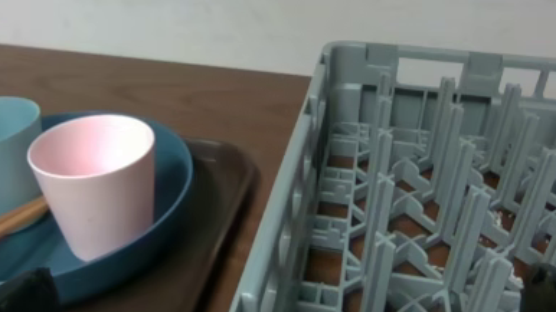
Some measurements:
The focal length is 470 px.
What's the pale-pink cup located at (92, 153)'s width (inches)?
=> 2.7 inches wide.
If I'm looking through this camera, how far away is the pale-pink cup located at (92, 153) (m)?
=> About 0.324 meters.
